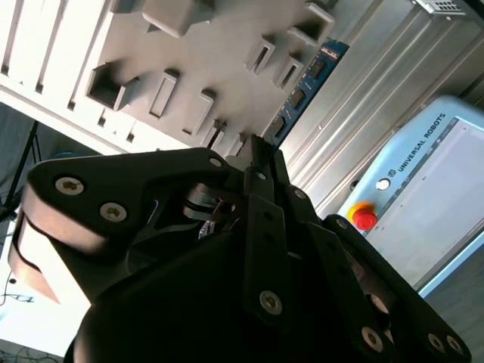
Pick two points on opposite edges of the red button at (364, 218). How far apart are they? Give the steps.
Physical size ≈ 2.9 cm
Endpoints: (361, 208), (369, 229)
Apparent size = √((369 - 361)² + (229 - 208)²) = 22 px
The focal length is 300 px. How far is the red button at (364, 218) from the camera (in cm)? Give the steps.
Distance = focal length × physical size / apparent size = 300 × 2.9 / 22 = 39.5 cm
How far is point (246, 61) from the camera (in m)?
0.335
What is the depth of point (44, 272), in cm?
7.6
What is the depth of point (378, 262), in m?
0.107
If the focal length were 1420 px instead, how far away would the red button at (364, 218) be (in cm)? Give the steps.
Distance = focal length × physical size / apparent size = 1420 × 2.9 / 22 = 187.2 cm
